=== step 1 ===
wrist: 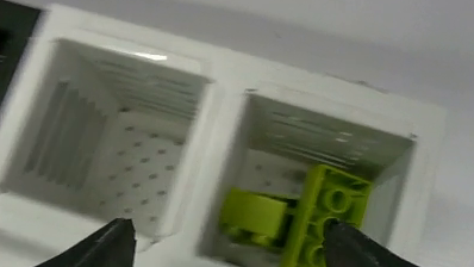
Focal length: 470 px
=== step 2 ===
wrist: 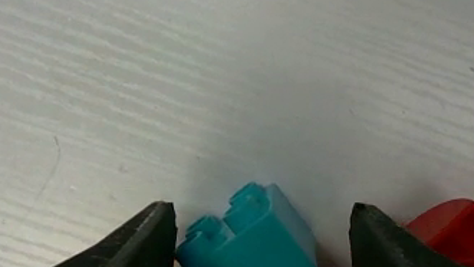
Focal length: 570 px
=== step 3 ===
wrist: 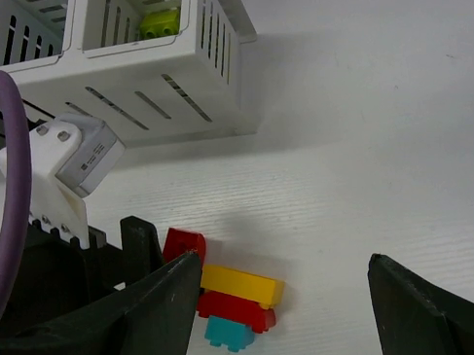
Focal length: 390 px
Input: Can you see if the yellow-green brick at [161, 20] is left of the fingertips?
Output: yep
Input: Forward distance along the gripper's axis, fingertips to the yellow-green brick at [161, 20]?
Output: 244 mm in the pointing direction.
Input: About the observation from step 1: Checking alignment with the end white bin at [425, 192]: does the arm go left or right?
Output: That's right.
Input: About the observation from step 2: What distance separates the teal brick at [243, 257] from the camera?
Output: Roughly 137 mm.
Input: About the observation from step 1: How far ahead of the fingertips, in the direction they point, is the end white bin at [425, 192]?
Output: 35 mm forward.
